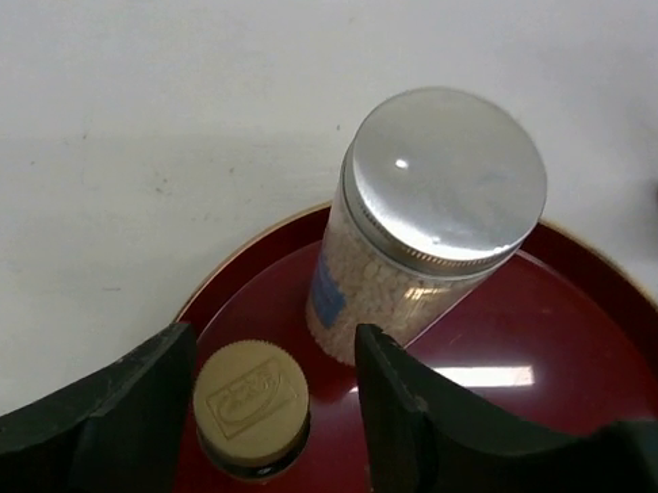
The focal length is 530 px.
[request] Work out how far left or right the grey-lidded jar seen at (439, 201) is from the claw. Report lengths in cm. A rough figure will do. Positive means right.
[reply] +5
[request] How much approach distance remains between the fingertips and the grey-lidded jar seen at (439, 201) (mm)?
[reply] 28
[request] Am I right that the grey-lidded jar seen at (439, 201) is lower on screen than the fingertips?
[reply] no
